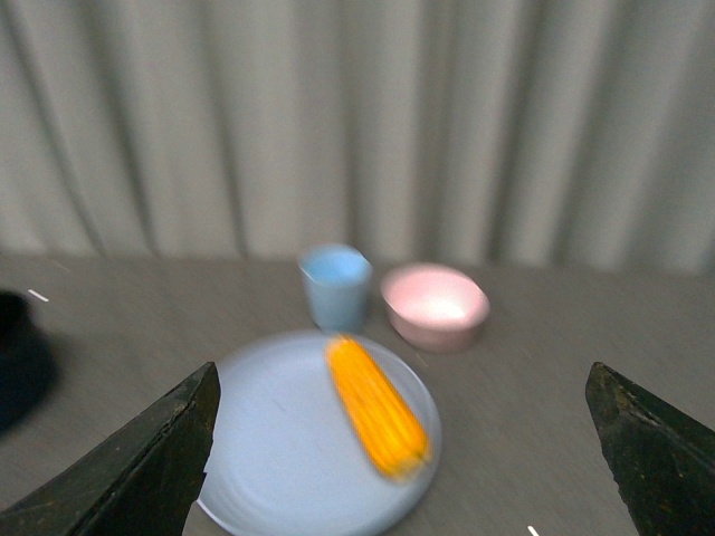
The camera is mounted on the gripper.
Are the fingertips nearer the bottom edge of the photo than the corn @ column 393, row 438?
No.
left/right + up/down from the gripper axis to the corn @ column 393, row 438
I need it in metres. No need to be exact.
It's 0.02 m right and 0.23 m down.
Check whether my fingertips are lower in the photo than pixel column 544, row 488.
No.
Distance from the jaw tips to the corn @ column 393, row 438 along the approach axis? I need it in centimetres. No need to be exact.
Roughly 17 cm.
